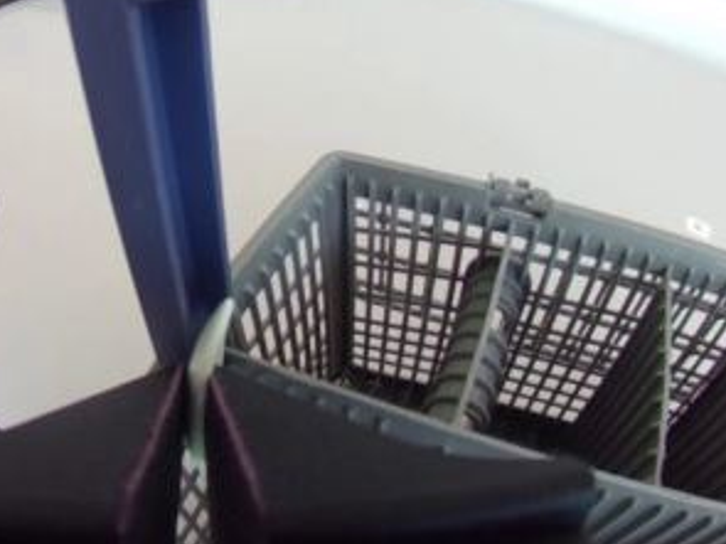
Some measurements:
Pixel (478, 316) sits 157 mm from the camera.
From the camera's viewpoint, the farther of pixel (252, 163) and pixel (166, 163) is pixel (252, 163).
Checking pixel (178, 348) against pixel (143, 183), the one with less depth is pixel (143, 183).
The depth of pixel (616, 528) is 106 mm.
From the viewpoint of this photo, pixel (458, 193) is 162 mm away.
